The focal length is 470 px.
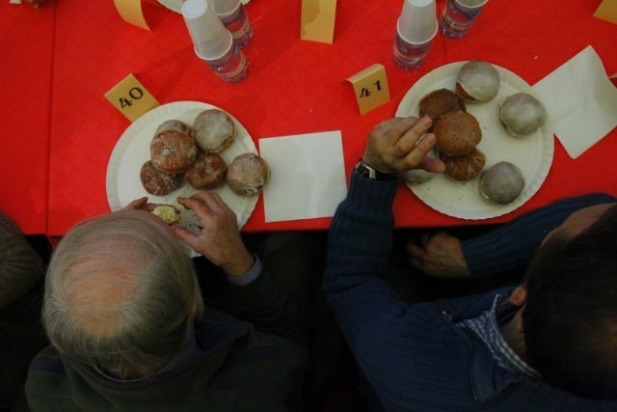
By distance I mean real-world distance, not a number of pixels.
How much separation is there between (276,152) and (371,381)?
1.66ft

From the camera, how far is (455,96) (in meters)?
1.00

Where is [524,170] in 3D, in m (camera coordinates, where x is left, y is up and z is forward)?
(-0.45, 0.07, 0.99)

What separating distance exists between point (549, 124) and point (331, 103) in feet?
1.53

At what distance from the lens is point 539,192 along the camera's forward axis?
3.27ft

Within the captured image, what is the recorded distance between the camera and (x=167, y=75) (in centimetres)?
109

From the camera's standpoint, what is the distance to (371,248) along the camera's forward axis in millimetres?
984

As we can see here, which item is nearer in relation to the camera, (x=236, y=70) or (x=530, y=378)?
(x=530, y=378)

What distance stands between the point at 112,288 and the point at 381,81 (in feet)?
2.14

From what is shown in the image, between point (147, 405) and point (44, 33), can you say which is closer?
point (147, 405)

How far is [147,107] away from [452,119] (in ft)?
2.17

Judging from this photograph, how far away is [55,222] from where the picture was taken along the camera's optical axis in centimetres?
106

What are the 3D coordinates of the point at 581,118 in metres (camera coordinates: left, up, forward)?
(-0.58, 0.19, 1.01)

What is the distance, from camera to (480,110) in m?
1.03

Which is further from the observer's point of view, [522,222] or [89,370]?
[522,222]

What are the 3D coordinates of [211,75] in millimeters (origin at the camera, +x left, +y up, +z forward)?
(223, 299, 1090)

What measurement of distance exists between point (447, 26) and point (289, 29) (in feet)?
1.15

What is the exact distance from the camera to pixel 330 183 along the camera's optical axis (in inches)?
40.3

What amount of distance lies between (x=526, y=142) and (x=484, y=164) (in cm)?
11

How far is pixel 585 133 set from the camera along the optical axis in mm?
1002

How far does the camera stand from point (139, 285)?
67 cm
